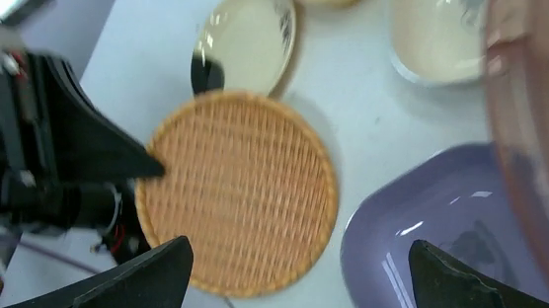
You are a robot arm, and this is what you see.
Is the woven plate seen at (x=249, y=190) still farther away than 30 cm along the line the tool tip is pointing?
no
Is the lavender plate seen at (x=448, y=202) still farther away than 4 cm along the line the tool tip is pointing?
yes
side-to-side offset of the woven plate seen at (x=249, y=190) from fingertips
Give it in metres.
left by 0.055
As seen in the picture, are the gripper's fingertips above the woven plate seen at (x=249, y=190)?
no
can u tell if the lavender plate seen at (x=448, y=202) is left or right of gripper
right
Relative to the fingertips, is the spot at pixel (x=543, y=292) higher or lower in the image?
lower
